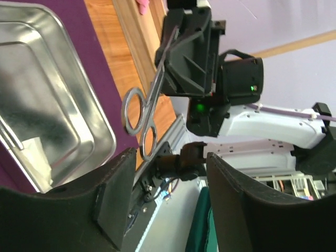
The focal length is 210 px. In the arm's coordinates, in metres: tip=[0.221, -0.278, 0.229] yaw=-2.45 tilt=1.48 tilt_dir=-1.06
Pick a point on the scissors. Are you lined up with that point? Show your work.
Scissors: pixel (157, 82)
Going straight down, the gripper lands at: (25, 176)
Gap right in the image ≈ -0.015 m (as if seen from straight overhead; perspective puts the point's pixel right of the landing spot)
Gap up in the image ≈ 0.058 m
Image right, in the arm's axes = (cos(yaw), sin(yaw)) = (cos(-2.45), sin(-2.45)) = (-0.770, -0.638)
Image up, in the arm's axes = (-sin(yaw), cos(yaw)) = (0.638, -0.770)
Move = gap right · image right + gap up · image up = -0.015 · (-0.770, -0.638) + 0.058 · (0.638, -0.770) = (0.049, -0.035) m
Goal = tip + move = (0.221, -0.278) + (0.049, -0.035) = (0.270, -0.313) m
Distance to move = √(0.049² + (-0.035)²) = 0.060 m
Lined up (within 0.02 m)? 0.060 ≥ 0.02, so no
